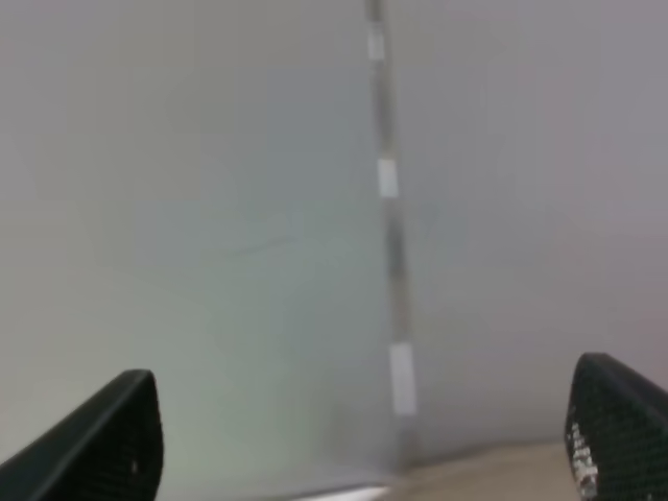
In camera coordinates, the point at <409, 390> has a depth of 0.433 metres.
The point at <295, 269> has a depth from the camera of 0.405 metres.
The point at <415, 385> sits 0.433 metres from the camera.
